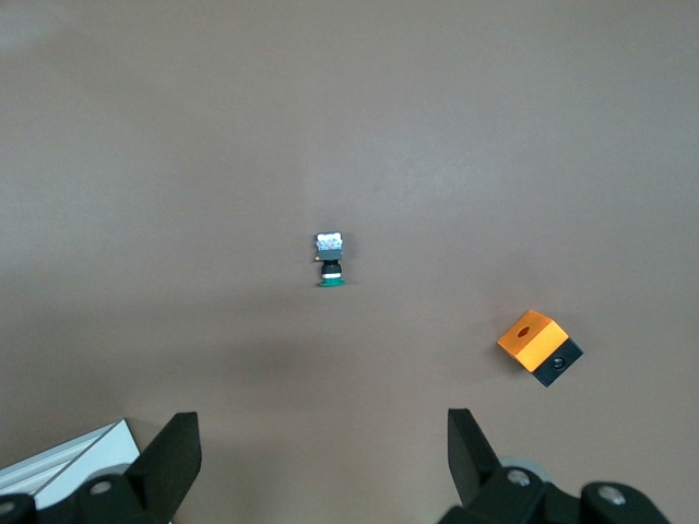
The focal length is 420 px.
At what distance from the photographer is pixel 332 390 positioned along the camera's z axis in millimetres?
655

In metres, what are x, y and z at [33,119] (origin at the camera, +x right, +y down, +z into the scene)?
(-0.465, -0.211, 0.611)

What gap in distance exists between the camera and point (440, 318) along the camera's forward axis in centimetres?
64.4

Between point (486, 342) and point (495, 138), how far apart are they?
1.005 feet

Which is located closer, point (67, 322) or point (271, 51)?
point (271, 51)

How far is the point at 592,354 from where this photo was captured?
0.65 m

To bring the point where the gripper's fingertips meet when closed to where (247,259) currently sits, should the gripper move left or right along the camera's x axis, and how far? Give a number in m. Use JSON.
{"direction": "left", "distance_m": 0.146}

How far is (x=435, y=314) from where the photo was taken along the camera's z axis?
0.64 m

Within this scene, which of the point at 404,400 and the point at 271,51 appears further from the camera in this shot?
the point at 404,400

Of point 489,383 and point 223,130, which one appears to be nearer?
point 223,130

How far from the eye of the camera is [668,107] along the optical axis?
61.2 cm

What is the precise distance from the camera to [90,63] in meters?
0.60

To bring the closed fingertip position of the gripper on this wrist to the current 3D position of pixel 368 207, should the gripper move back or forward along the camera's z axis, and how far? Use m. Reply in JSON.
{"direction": "forward", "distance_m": 0.462}

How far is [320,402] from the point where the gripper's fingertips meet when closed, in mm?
518

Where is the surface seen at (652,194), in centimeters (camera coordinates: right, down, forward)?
(44.9, -10.3, 62.5)

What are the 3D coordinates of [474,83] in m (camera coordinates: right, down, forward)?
(0.177, -0.261, 0.607)

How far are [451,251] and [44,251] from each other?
0.61 metres

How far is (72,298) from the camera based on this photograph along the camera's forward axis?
0.64m

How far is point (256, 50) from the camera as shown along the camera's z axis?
601 mm

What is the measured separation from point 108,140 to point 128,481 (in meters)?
0.63

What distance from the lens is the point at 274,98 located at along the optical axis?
609mm

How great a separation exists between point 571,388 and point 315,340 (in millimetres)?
408

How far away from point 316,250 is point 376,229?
95 mm

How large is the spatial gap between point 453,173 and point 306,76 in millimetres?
255

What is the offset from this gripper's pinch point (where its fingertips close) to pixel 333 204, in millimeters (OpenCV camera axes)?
(-16, -147, 462)
